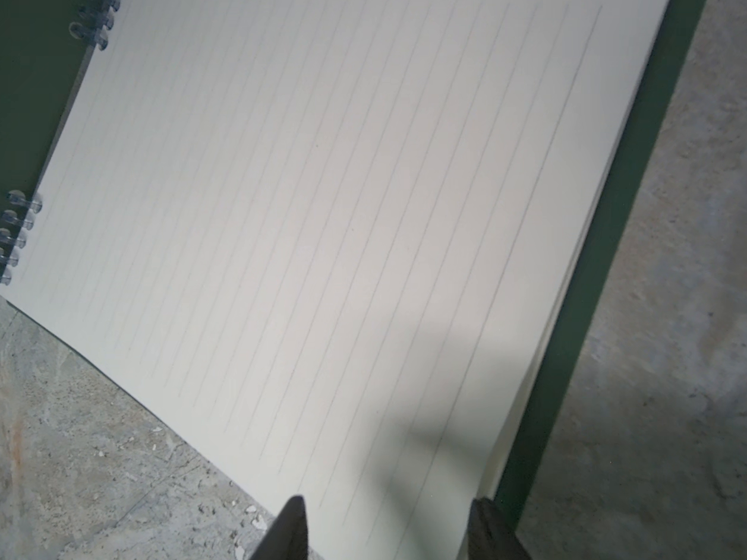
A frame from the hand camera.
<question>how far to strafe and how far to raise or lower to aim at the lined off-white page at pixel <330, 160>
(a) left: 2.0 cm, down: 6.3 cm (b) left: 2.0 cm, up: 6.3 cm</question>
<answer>b</answer>
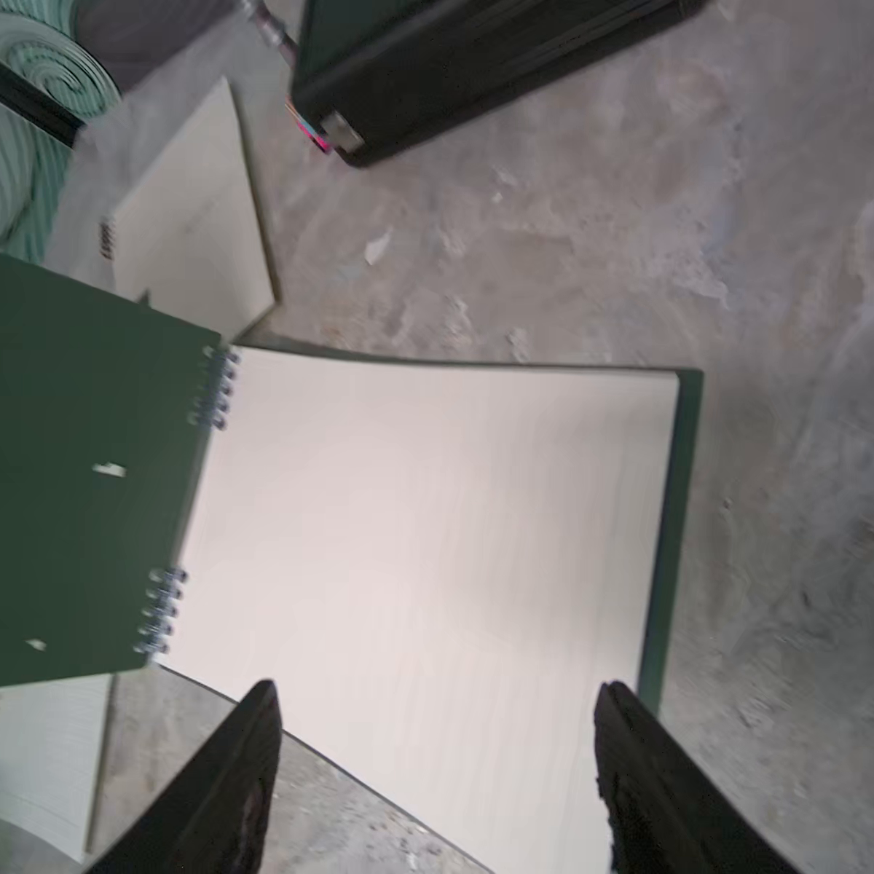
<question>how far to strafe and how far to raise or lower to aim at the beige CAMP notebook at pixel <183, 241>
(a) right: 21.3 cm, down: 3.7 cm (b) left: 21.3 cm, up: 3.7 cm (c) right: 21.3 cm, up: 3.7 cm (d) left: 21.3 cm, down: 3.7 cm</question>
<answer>b</answer>
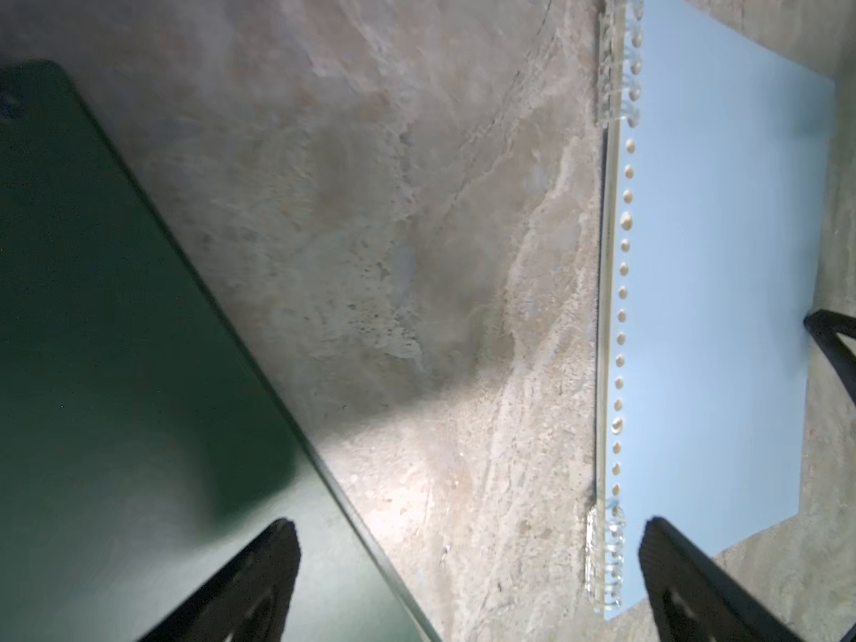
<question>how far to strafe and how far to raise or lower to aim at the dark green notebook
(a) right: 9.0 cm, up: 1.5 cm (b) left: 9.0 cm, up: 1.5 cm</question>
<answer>b</answer>
